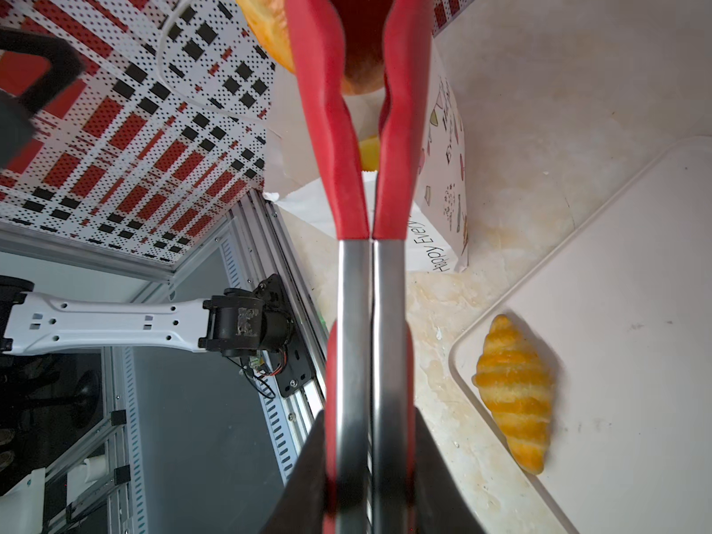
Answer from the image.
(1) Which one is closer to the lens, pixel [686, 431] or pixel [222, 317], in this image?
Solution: pixel [686, 431]
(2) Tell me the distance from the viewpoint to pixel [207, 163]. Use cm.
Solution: approximately 58.7cm
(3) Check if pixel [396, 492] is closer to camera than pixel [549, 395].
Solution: yes
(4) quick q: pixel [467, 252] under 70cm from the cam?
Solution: yes
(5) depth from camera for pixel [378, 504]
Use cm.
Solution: approximately 6.3cm
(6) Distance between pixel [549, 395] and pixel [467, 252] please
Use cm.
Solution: approximately 18.6cm
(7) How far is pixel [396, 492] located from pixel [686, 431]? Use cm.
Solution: approximately 39.1cm
